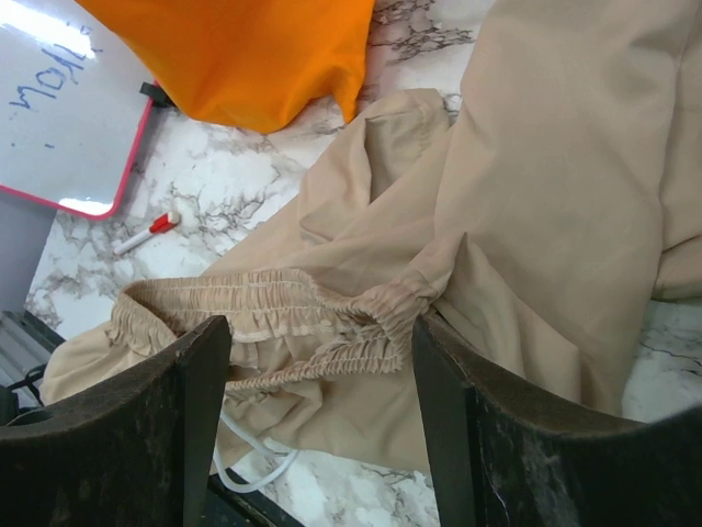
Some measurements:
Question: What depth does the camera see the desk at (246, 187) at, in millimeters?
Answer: Roughly 451 mm.

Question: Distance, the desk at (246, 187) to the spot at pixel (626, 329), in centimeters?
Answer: Roughly 33.4 cm.

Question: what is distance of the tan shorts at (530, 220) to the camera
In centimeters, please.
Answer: Roughly 26.4 cm.

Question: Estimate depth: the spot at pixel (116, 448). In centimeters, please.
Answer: Roughly 7.2 cm.

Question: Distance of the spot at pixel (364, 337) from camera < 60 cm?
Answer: Yep.

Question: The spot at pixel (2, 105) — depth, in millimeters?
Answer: Roughly 497 mm.

